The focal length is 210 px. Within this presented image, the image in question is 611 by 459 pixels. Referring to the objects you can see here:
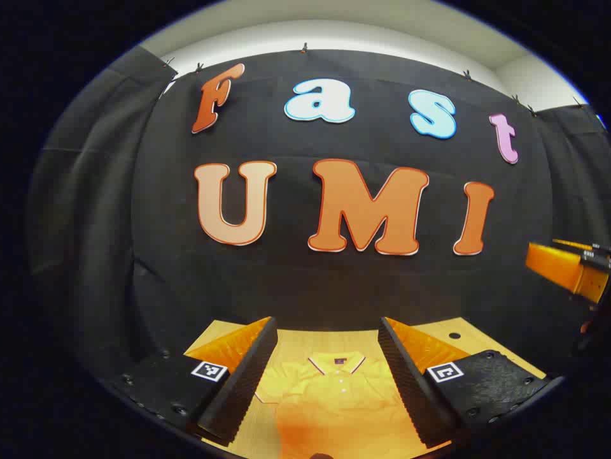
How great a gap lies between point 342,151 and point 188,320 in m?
0.95

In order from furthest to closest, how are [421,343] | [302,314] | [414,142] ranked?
1. [302,314]
2. [414,142]
3. [421,343]

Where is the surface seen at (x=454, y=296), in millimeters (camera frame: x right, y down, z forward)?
(605, 316, 632)

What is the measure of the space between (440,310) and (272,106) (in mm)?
1112

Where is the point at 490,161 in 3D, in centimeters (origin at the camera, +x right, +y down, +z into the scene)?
(72.2, -32.2, 51.5)

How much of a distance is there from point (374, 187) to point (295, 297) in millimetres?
515

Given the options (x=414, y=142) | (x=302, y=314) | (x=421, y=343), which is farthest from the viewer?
(x=302, y=314)

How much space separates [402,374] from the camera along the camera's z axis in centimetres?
7.5

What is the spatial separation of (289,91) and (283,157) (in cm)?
30.1

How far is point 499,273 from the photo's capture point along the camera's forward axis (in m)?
0.58

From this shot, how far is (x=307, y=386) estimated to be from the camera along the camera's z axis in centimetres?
40.9

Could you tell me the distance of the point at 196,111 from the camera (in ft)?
2.04

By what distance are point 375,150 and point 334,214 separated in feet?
0.90

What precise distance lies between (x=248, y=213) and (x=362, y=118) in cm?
52.7

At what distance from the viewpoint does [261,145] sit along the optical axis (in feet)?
2.04

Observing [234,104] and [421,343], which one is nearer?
[421,343]

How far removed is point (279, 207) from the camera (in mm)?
659

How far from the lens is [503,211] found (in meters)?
0.54

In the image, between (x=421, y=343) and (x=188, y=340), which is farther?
(x=188, y=340)

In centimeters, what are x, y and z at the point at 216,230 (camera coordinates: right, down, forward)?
(-31.8, 0.2, 68.0)

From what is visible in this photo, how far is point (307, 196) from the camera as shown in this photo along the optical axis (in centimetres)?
64.2

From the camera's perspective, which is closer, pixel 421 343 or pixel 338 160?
pixel 421 343

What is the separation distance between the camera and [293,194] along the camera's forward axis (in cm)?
64.5
